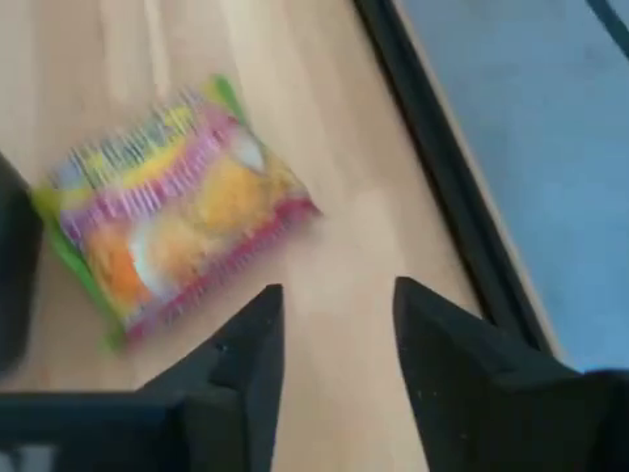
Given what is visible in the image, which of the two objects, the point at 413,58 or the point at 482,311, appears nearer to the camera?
the point at 482,311

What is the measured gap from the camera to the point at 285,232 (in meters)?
0.249

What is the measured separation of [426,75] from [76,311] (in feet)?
0.908

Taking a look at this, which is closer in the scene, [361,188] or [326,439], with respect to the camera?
[326,439]

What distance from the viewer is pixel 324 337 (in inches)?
9.49

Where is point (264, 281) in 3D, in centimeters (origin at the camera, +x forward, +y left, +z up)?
(25.1, 3.0, -2.7)

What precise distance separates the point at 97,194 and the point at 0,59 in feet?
0.590

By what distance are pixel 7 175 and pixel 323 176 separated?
181mm

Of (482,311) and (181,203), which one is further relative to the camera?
(482,311)

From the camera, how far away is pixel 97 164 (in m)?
0.220

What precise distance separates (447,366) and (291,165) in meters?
0.222

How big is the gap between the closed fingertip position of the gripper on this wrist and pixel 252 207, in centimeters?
12.6

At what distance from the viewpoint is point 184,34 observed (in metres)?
0.317

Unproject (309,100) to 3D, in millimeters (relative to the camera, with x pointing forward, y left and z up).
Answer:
(302, 4, 97)

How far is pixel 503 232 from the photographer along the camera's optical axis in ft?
0.859

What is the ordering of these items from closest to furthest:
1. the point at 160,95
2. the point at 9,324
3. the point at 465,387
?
the point at 465,387, the point at 9,324, the point at 160,95

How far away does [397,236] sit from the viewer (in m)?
0.268

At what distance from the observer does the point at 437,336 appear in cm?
7.9

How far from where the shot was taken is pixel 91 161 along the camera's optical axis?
0.222 m

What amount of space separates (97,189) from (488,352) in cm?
20.6

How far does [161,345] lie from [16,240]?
0.316ft

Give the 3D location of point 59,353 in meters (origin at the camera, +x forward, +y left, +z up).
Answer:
(0.225, 0.142, -0.065)

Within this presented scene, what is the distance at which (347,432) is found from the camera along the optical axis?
0.224 m

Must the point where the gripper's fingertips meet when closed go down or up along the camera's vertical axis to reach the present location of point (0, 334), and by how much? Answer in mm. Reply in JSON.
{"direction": "down", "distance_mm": 31}

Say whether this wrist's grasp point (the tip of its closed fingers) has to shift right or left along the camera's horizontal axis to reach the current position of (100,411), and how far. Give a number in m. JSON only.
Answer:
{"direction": "left", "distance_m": 0.021}

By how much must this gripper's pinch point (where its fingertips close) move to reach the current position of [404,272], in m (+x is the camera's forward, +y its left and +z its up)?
(0.150, -0.050, -0.003)

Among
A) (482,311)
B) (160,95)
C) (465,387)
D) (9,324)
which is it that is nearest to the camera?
(465,387)
